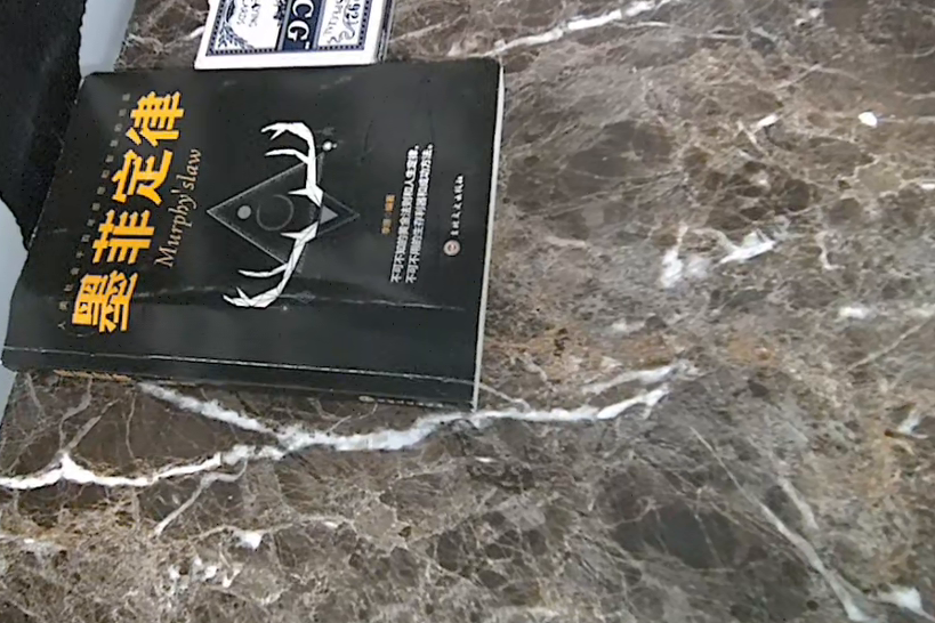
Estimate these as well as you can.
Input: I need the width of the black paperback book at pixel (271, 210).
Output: 14.4 cm
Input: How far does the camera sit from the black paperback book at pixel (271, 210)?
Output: 33.4 cm
